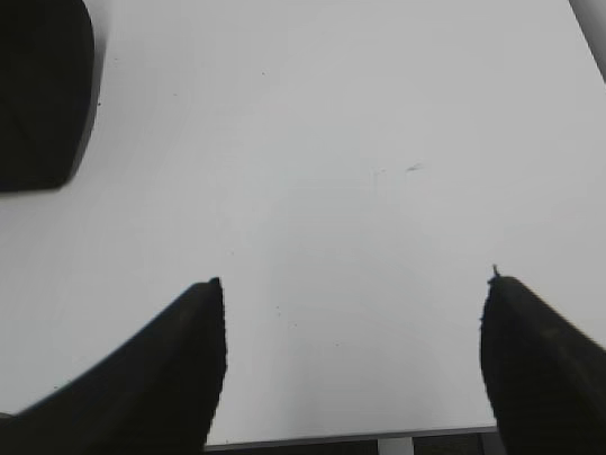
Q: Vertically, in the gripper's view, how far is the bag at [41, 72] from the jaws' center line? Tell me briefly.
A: 0.8 cm up.
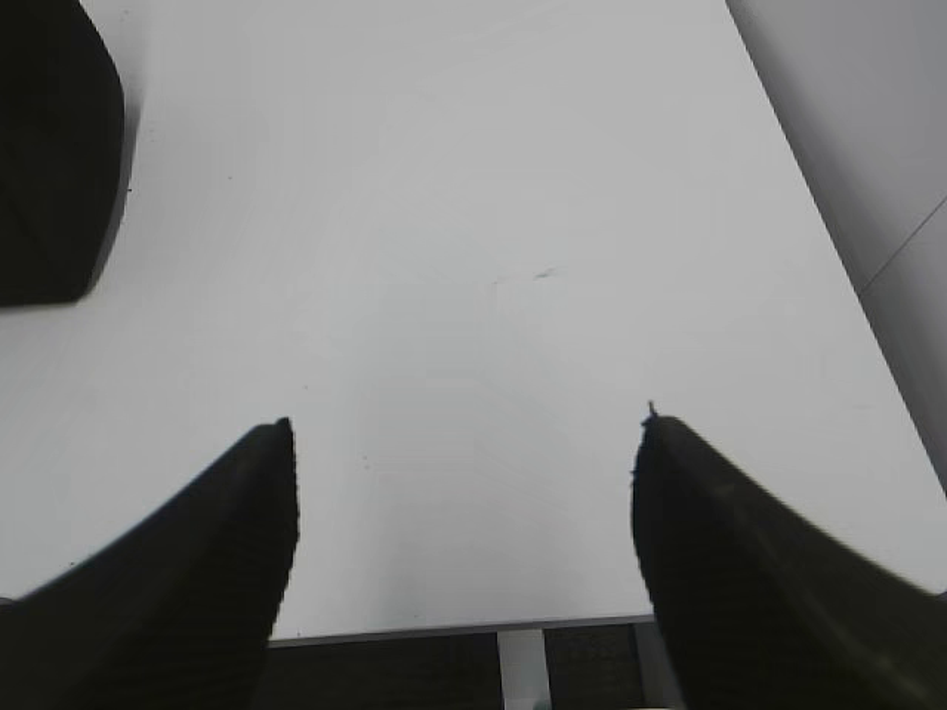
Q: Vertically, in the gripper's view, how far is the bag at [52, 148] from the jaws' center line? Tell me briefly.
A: 0.9 cm up.
